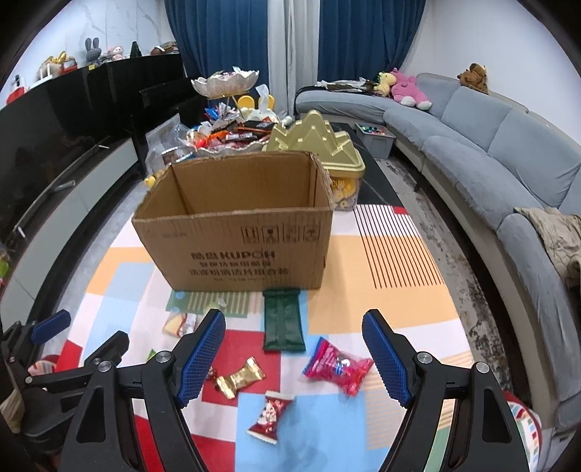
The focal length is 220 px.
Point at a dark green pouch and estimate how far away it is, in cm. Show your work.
Pixel: (283, 330)
Opposite edges: (264, 320), (300, 320)
Size in the image = 300 - 264 = 36 px
Actual size ≈ 4.8 cm
Distance = focal length · actual size / size in the image = 220 · 4.8 / 36 = 29.3 cm
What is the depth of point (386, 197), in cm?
50.3
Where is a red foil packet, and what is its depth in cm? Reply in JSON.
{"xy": [329, 364], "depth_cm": 22.2}
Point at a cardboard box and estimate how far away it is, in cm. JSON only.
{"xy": [247, 222], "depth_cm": 21.8}
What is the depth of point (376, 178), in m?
0.57
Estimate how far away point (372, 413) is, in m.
0.20
